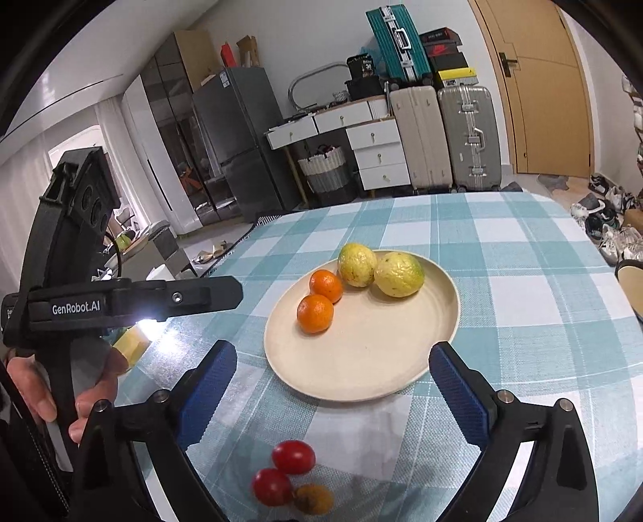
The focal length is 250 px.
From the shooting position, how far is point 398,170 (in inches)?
64.64

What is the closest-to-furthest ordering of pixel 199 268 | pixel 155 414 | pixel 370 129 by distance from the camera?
1. pixel 155 414
2. pixel 370 129
3. pixel 199 268

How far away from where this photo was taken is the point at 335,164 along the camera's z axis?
181.4 cm

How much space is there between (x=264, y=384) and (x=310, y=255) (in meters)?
0.238

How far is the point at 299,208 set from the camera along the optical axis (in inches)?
91.29

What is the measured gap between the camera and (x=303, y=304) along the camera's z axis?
0.259m

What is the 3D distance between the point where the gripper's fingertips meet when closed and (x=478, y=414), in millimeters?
82

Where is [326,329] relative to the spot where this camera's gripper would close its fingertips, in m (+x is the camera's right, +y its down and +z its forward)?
(-0.008, 0.021, 0.138)

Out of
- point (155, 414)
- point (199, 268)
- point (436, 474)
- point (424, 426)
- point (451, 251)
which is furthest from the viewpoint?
point (199, 268)

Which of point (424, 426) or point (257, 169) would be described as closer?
point (424, 426)

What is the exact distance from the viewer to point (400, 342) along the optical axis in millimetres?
226

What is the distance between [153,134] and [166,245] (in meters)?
2.358

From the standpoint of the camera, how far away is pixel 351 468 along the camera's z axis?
0.477 ft

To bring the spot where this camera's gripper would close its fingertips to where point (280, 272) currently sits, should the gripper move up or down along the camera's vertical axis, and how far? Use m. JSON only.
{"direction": "up", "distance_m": 0.046}

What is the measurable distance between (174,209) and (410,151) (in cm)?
331.1

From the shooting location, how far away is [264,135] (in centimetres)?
196.0

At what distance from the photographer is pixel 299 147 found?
2071mm

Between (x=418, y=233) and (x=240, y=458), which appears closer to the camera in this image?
(x=240, y=458)

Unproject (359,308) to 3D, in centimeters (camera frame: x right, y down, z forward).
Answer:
(3.0, 3.5, 28.0)

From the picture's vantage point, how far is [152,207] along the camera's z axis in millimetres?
2946

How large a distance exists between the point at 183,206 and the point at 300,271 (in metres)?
3.627

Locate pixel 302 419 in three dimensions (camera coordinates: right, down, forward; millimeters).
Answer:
(-27, 125, 192)

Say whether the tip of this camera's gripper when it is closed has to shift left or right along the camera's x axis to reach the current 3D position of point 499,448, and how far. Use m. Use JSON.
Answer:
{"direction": "right", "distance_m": 0.045}

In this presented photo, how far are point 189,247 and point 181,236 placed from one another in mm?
860

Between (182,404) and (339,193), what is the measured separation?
80.23 inches

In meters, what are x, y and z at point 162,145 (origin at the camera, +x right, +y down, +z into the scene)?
(-2.447, -1.903, 2.513)

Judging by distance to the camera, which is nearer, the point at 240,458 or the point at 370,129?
the point at 240,458
